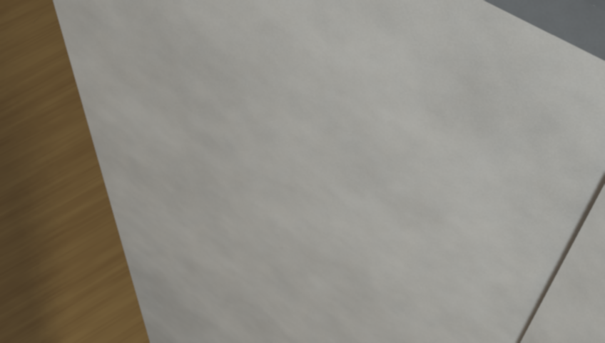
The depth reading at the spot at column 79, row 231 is 106.2 cm.
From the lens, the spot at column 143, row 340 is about 100.7 cm away.
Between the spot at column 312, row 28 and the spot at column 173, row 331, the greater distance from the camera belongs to the spot at column 173, row 331.
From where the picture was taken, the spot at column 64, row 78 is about 115.1 cm away.
